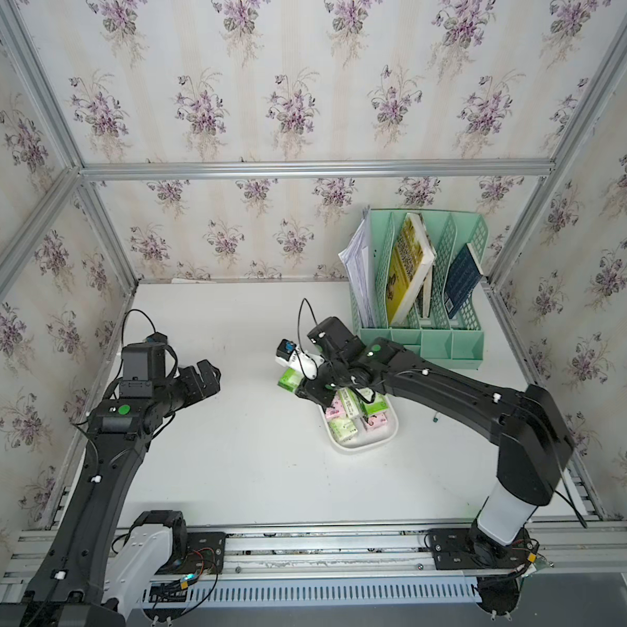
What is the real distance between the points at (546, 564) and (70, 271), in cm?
121.5
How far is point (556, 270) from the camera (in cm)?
100.0
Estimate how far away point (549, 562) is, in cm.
73.4
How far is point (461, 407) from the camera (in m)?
0.500
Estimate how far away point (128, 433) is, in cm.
49.9
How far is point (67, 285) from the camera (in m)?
0.951
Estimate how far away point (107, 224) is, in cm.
107.3
